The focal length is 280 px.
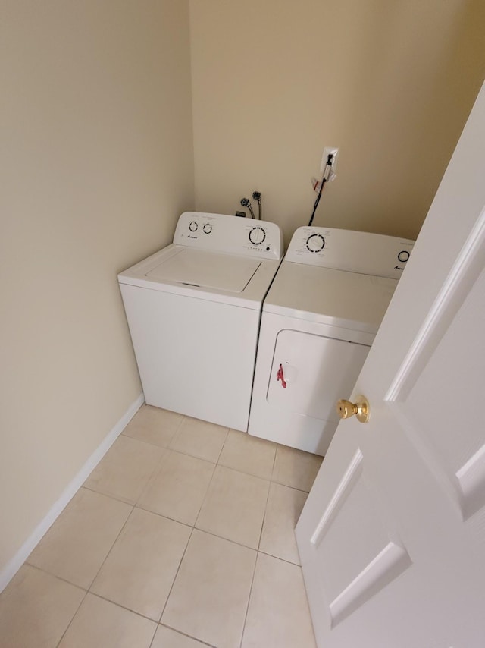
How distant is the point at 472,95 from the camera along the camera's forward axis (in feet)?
3.98

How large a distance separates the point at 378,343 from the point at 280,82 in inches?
58.3

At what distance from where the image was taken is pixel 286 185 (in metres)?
1.63

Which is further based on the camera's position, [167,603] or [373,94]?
[373,94]

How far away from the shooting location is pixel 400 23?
1170mm

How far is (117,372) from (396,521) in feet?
4.40

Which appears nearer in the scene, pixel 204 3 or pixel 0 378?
pixel 0 378

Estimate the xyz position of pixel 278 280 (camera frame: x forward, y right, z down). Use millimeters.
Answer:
(1307, 171, -207)

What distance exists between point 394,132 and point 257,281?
3.34 feet

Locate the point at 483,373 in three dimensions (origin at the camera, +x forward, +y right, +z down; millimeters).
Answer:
(387, 339, 70)

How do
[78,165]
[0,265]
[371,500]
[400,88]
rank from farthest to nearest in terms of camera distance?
[400,88], [78,165], [0,265], [371,500]

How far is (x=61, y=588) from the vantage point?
3.48ft

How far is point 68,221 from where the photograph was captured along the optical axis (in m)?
0.99

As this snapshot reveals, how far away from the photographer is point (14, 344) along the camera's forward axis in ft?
2.94

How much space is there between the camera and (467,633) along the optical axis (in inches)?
16.4

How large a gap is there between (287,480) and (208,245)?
4.44ft

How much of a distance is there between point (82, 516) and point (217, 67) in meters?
2.32

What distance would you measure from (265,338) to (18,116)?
1.06m

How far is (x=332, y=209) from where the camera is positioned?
1644 mm

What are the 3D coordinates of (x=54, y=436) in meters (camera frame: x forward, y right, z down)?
(1.15, -0.78, 0.47)

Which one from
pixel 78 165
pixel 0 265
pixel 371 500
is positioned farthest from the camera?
pixel 78 165

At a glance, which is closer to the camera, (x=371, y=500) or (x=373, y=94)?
(x=371, y=500)

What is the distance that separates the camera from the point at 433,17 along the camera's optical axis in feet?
3.74
